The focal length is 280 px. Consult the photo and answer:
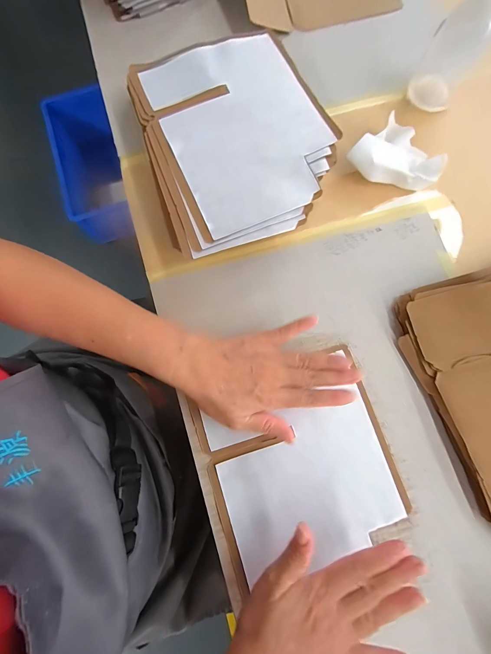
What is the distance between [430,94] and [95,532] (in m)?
0.611

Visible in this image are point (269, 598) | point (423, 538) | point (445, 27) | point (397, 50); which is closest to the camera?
point (269, 598)

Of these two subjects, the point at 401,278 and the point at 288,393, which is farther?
the point at 401,278

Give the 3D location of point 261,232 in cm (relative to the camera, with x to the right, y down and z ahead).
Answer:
(1.8, -10.4, 30.5)

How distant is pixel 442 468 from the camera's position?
30.4 centimetres

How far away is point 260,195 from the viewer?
1.026 feet

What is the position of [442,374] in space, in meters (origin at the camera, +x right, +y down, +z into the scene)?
(0.217, 0.052, 0.307)

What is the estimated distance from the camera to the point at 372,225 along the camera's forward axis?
35.4 centimetres

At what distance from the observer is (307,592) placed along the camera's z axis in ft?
0.767

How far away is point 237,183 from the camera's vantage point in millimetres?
317

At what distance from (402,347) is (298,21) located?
1.638 feet

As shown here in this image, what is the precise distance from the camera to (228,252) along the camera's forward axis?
34.3cm

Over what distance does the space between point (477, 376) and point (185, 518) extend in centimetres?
40.6

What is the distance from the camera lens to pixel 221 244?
303mm

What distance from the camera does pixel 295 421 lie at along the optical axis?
0.313m

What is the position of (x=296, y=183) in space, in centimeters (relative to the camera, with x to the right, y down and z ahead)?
(5.7, -16.2, 31.3)

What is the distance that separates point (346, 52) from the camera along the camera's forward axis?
44.7cm

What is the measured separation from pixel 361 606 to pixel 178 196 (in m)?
0.426

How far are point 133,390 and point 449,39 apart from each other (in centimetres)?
57.2

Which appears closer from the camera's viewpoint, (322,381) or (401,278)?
(322,381)

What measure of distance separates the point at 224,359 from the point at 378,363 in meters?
0.183

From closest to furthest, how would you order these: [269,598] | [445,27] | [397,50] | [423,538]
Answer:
[269,598] < [423,538] < [445,27] < [397,50]

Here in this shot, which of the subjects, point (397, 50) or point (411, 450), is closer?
point (411, 450)
